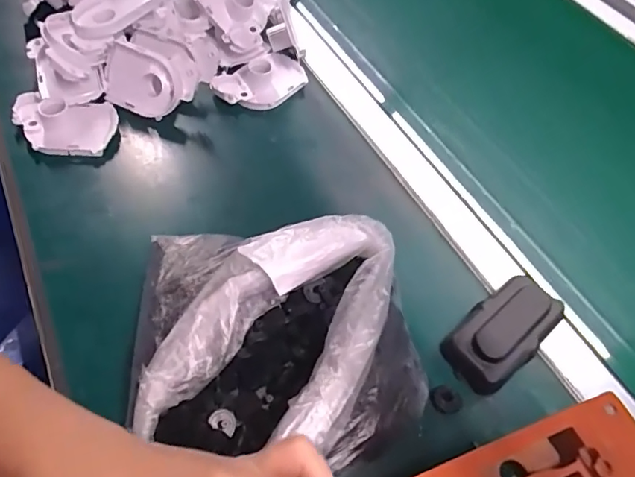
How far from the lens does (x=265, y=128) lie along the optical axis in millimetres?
530

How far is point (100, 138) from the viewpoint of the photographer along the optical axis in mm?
466

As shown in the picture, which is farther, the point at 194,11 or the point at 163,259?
the point at 194,11

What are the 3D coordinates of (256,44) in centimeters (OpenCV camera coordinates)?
(-6.8, -21.6, 55.0)

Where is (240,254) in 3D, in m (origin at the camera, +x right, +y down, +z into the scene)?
(-0.056, 0.012, 0.368)

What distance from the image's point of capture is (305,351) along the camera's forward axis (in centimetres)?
39.1

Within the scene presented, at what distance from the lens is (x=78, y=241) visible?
42.4cm

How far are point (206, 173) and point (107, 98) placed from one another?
133 mm

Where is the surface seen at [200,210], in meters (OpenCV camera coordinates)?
(-0.109, -0.026, 0.465)

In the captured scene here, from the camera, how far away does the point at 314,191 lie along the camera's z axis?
1.604 ft

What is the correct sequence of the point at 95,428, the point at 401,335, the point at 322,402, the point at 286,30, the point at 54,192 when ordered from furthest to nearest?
the point at 286,30
the point at 54,192
the point at 401,335
the point at 322,402
the point at 95,428

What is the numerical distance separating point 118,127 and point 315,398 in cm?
33.4

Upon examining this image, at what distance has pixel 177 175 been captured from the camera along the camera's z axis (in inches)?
19.14

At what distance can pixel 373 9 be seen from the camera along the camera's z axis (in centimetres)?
124.9

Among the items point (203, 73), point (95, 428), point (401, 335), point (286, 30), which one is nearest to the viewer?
point (95, 428)

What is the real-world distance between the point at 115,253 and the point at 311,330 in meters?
0.179

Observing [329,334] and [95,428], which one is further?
[329,334]

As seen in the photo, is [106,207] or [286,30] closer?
[106,207]

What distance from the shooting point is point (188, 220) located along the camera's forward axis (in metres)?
0.454

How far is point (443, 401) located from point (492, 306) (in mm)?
85

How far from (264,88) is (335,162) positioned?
12.0 cm

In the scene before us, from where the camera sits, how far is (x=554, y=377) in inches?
16.62

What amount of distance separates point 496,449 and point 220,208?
11.37 inches
